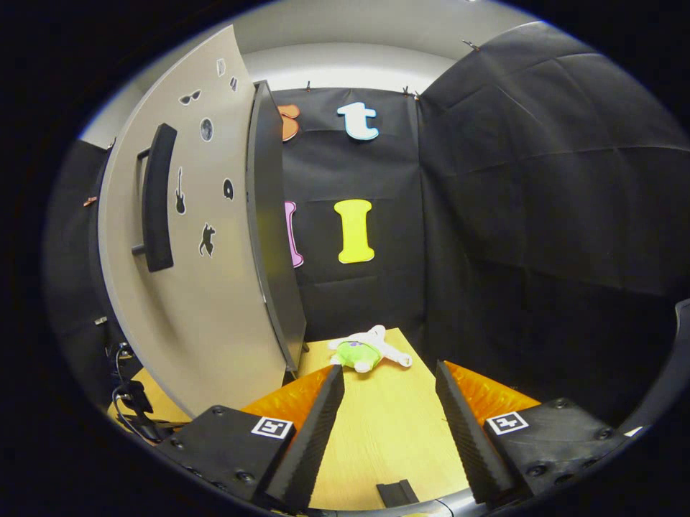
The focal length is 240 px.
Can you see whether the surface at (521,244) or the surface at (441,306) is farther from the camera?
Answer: The surface at (441,306).
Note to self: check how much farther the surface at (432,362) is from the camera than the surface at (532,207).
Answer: About 56.0 centimeters.
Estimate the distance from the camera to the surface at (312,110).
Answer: About 85.6 centimeters.
